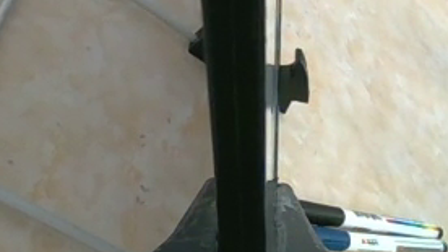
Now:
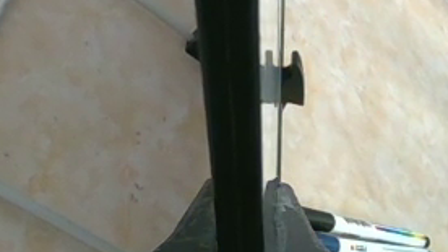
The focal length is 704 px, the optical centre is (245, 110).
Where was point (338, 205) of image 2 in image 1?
[348, 199]
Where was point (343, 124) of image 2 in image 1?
[351, 117]
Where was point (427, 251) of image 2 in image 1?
[441, 242]
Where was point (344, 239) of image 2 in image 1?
[355, 233]
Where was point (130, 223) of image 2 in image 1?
[137, 225]
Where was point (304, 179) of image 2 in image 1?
[312, 174]
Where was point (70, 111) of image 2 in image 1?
[73, 116]
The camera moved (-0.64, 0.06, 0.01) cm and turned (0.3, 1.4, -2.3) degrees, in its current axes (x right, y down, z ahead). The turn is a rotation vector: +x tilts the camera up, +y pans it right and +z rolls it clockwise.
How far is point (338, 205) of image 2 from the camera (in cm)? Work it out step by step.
In image 1: (348, 199)
Lens distortion: small
Corrected for the turn = (348, 199) rotated by (-0.3, -1.4, 2.3) degrees = (327, 206)
Disparity in x = 327 - 338 = -11 px
Pixels from centre = 327 - 245 = 82 px
Depth = (focal length × move right - pixels from centre × move ahead) / disparity = (704 × (-0.64) - 82 × 0.01) / (-11) = (-450.56 - 0.82) / (-11) = -451.38 / (-11) = 41.0 cm
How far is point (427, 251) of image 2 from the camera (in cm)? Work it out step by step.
In image 1: (441, 242)
Lens distortion: small
Corrected for the turn = (441, 242) rotated by (-0.3, -1.4, 2.3) degrees = (417, 252)
Disparity in x = 417 - 427 = -10 px
Pixels from centre = 417 - 245 = 172 px
Depth = (focal length × move right - pixels from centre × move ahead) / disparity = (704 × (-0.64) - 172 × 0.01) / (-10) = (-450.56 - 1.72) / (-10) = -452.28 / (-10) = 45.2 cm
